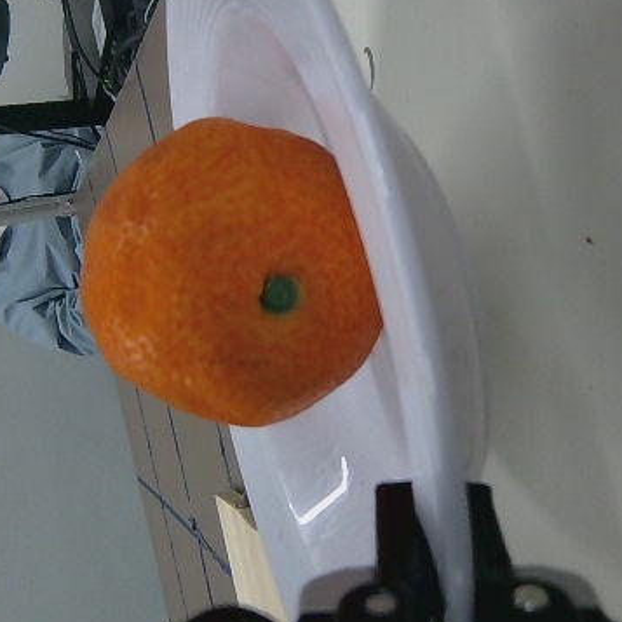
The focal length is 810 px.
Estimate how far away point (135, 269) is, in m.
0.168
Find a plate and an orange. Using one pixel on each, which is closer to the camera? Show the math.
Plate: pixel (258, 49), depth ≈ 22.7 cm
Orange: pixel (232, 302), depth ≈ 16.7 cm
Compare the depths: 16.7 < 22.7
Closer to the camera: orange
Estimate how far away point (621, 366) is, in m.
0.212
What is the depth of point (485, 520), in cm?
14.1
